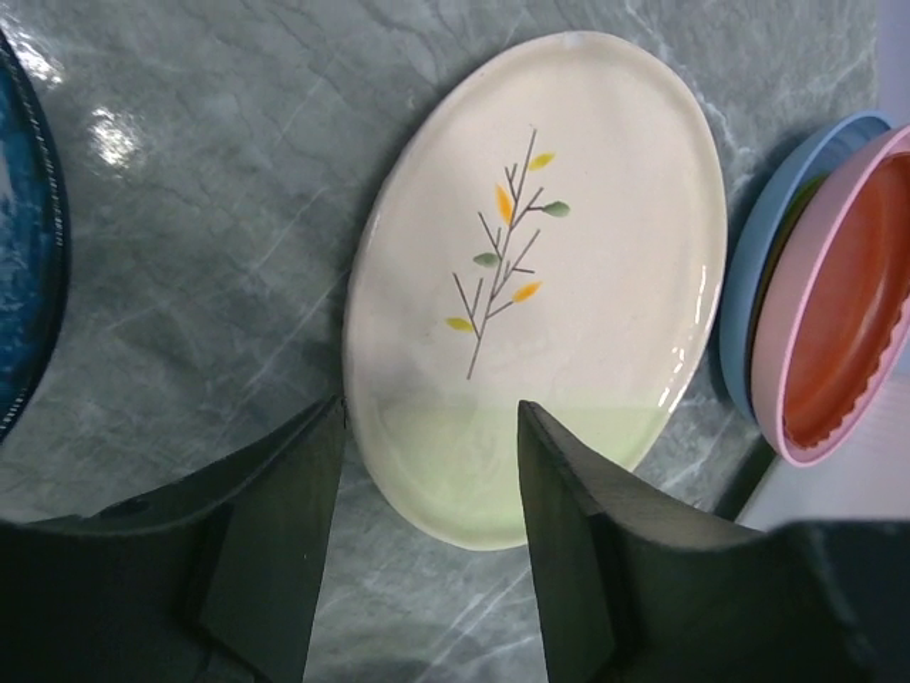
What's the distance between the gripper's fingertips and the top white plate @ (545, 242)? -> 9.8 cm
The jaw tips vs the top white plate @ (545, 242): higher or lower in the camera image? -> lower
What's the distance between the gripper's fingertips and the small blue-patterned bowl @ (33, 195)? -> 9.6 cm
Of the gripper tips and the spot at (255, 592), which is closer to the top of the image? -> the gripper tips
